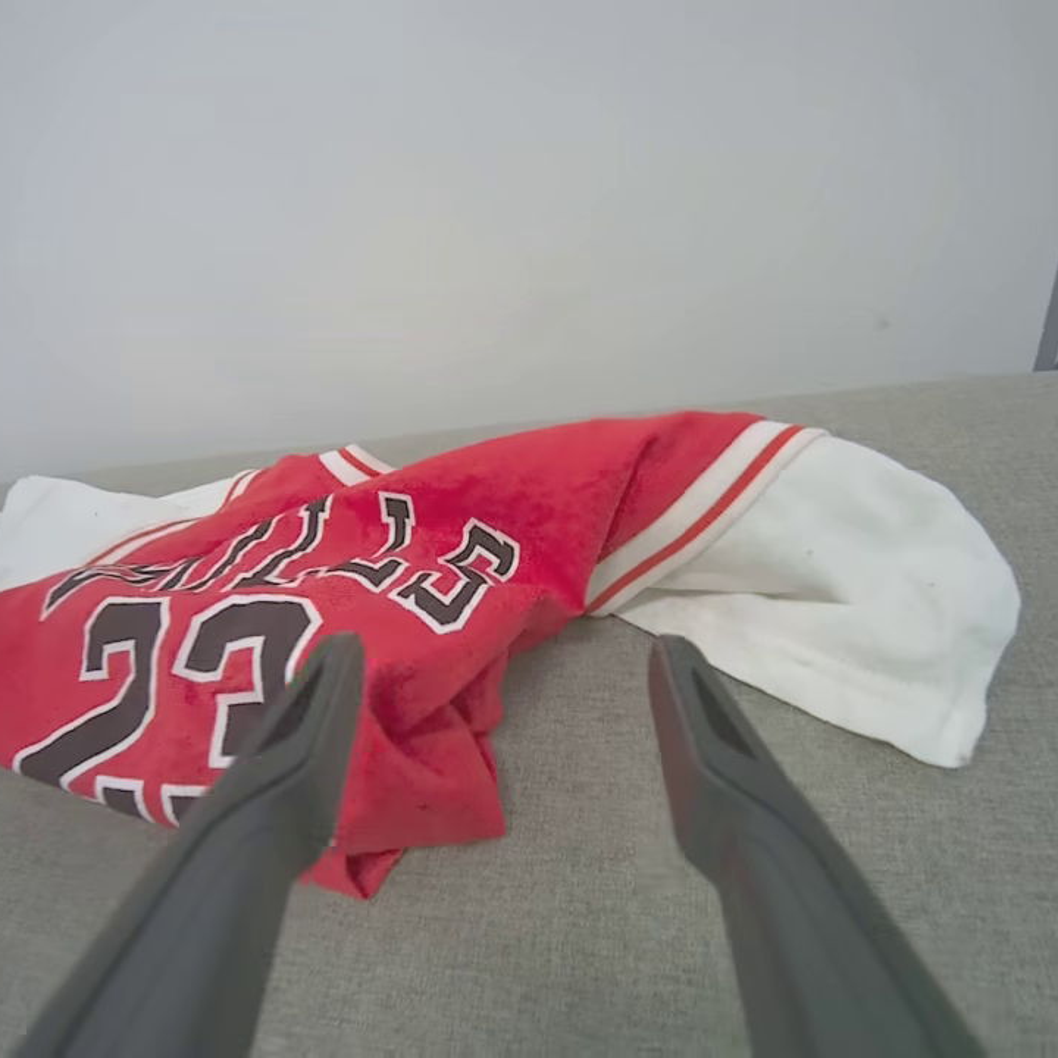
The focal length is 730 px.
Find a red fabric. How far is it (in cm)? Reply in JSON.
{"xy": [62, 685], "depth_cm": 21.6}
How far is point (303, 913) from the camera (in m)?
0.202
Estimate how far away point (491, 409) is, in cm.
57.6
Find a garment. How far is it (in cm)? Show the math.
Position in the image: (728, 526)
Edge pixels: (448, 453), (487, 838)
Size in the image = √((487 − 448)² + (838 − 453)²) = 387 px
Actual size ≈ 11.6 cm
Depth = focal length × actual size ÷ size in the image = 730 × 11.6 ÷ 387 = 21.9 cm
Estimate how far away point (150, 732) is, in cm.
19.5
